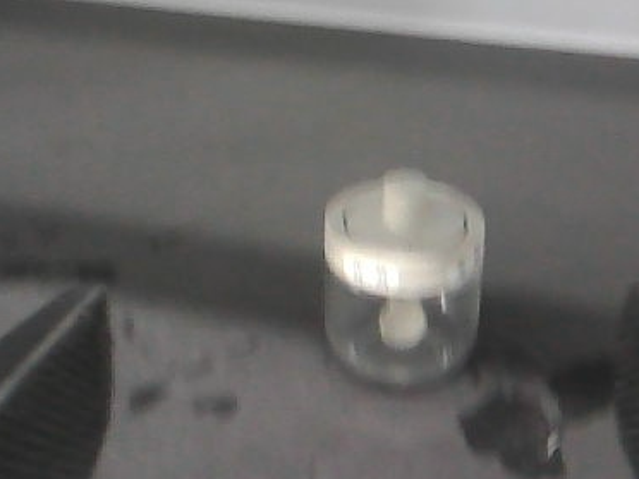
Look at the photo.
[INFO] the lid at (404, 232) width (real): 77 millimeters
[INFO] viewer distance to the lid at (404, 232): 407 millimeters
